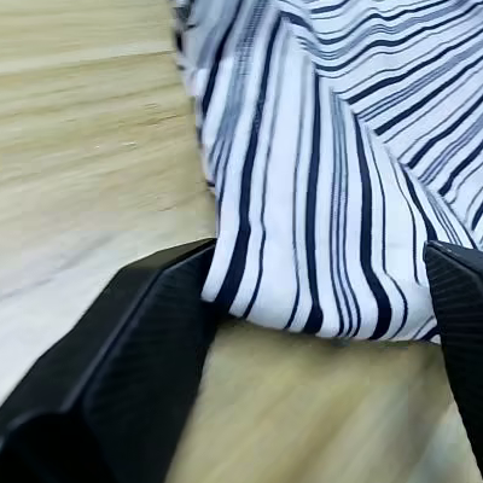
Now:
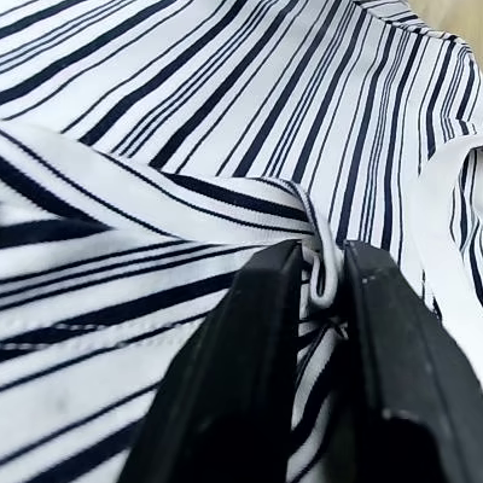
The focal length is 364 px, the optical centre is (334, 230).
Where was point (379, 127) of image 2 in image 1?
out of view
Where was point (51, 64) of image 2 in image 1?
out of view
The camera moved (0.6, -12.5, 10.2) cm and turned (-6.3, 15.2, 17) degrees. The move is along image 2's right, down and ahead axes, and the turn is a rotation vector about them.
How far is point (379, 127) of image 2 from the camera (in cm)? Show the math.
Match in image 1: out of view, so can't triangulate
Estimated depth ≈ 16.3 cm
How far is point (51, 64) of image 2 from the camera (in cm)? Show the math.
Match in image 1: out of view, so can't triangulate
Estimated depth ≈ 10.0 cm
